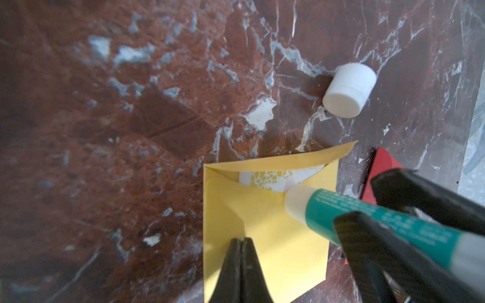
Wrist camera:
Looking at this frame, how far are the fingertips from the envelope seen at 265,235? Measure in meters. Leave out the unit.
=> 0.019
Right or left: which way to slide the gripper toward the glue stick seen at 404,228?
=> right
